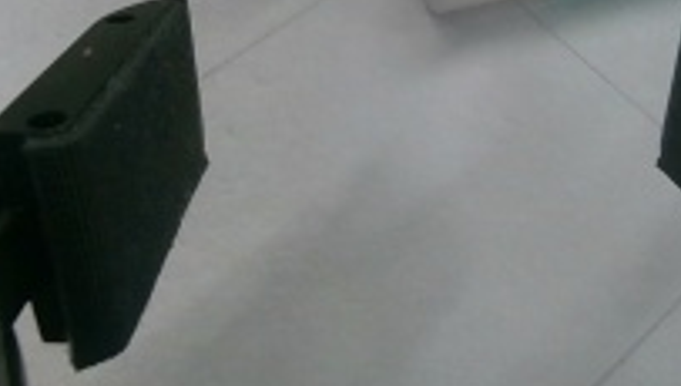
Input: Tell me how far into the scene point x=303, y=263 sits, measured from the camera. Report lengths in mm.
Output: I'd say 134 mm.
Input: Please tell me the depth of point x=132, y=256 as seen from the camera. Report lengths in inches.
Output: It's about 3.5 in away.
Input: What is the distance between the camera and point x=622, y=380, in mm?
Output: Somewhere near 122 mm.
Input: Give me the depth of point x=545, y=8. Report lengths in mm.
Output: It's roughly 151 mm from the lens.
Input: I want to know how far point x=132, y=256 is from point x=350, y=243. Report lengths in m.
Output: It's about 0.054 m.
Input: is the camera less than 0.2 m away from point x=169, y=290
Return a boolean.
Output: true
